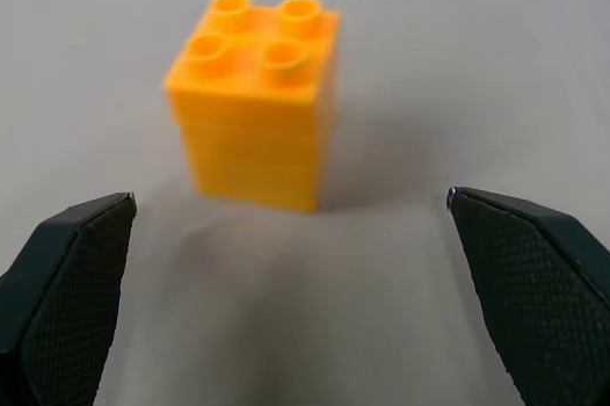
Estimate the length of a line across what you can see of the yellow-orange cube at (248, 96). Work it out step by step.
Physical size ≈ 4.5 cm
Opposite edges: (241, 198), (256, 4)
Size in the image = √((256 − 241)² + (198 − 4)²) = 195 px
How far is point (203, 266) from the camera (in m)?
0.10
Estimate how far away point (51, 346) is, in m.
0.06
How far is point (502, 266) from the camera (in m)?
0.08
